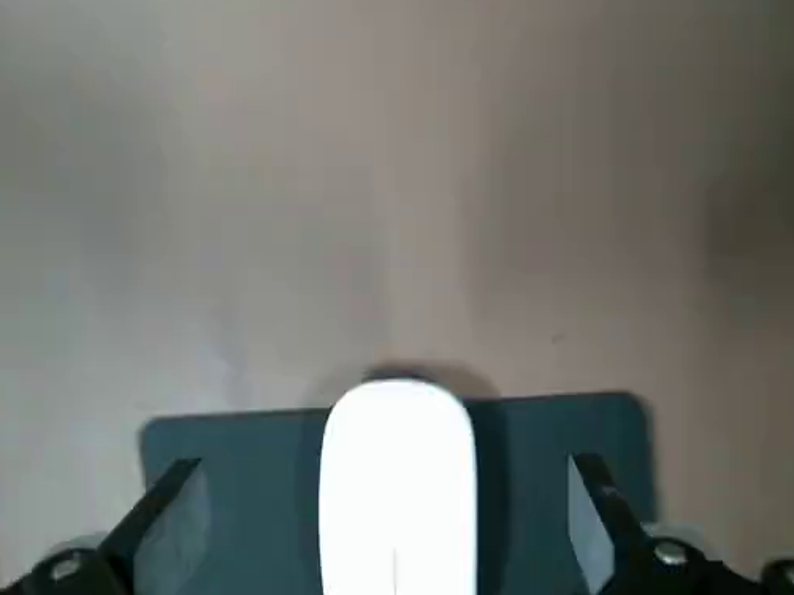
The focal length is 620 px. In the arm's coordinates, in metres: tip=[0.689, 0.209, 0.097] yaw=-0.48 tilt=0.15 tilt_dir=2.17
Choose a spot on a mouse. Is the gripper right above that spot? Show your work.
Mouse: pixel (398, 491)
Where the gripper would land: (436, 371)
Error right in the image ≈ -0.012 m
Error up in the image ≈ -0.040 m
Image right, in the arm's axes = (cos(yaw), sin(yaw)) = (cos(-0.48), sin(-0.48)) = (0.887, -0.462)
Image up, in the arm's axes = (-sin(yaw), cos(yaw)) = (0.462, 0.887)
Move = error right × image right + error up × image up = -0.012 × (0.887, -0.462) + (-0.040) × (0.462, 0.887) = (-0.029, -0.030) m
Target = tip + move = (0.689, 0.209) + (-0.029, -0.030) = (0.660, 0.179) m
Length of the move = √((-0.029)² + (-0.030)²) = 0.042 m
Lined up (within 0.02 m)? 0.042 ≥ 0.02, so no
